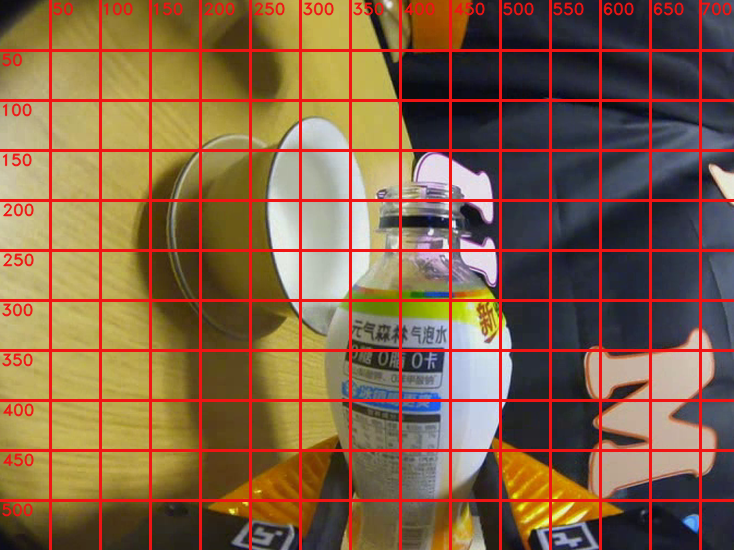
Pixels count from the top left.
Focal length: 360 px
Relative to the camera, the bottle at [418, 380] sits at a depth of 8.7 cm.
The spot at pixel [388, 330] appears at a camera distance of 9.2 cm.
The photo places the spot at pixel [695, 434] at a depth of 39.8 cm.
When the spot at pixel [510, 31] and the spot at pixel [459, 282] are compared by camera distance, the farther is the spot at pixel [510, 31].
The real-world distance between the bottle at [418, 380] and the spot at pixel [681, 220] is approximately 103.6 cm.
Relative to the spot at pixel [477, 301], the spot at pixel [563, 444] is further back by 44.5 cm.
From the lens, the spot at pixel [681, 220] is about 65.7 cm away.
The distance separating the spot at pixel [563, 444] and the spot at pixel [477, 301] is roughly 68.5 cm.
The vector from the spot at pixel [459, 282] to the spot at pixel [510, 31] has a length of 96.6 cm.
